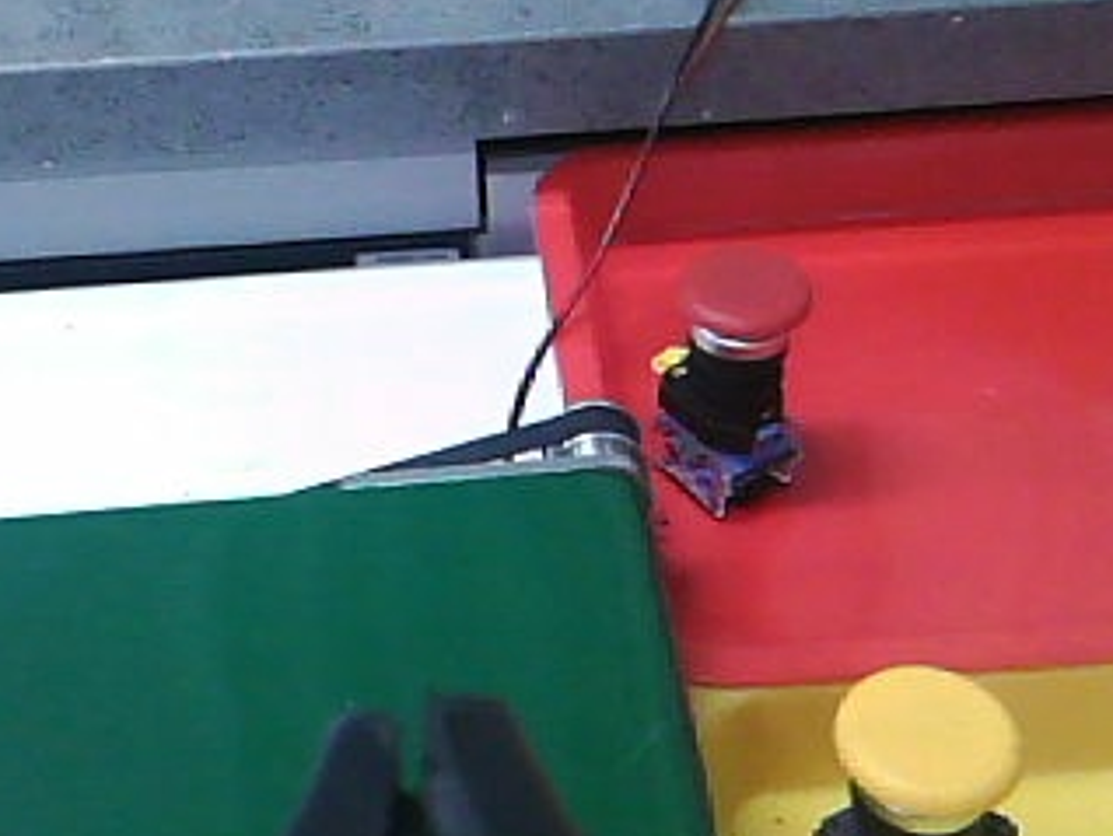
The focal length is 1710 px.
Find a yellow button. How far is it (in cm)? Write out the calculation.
Pixel: (922, 736)
Edges: (863, 681), (989, 807)
Span in pixels = sqrt((989 - 863)^2 + (807 - 681)^2) = 178 px
Actual span ≈ 3.6 cm
Distance = focal length * actual span / span in pixels = 1710 * 3.6 / 178 = 34.6 cm
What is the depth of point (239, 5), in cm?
59.8
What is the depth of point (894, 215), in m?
0.62
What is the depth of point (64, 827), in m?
0.37
